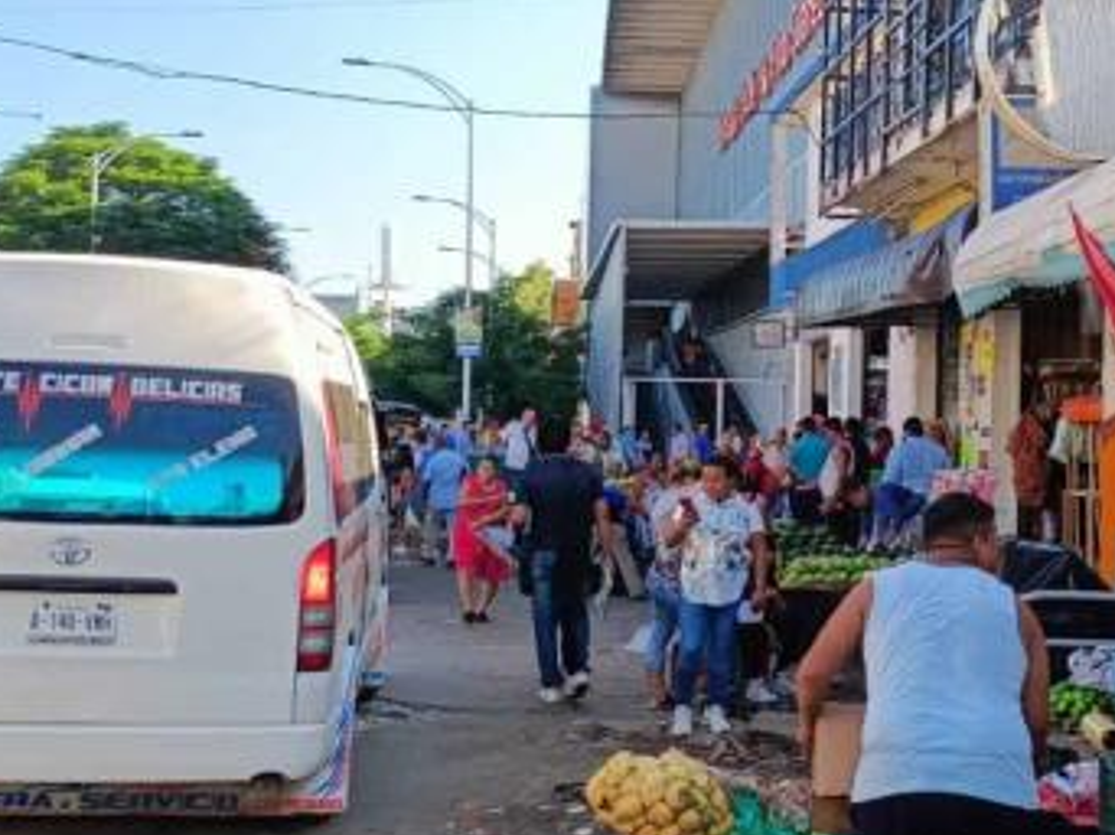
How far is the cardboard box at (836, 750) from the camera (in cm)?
672.7
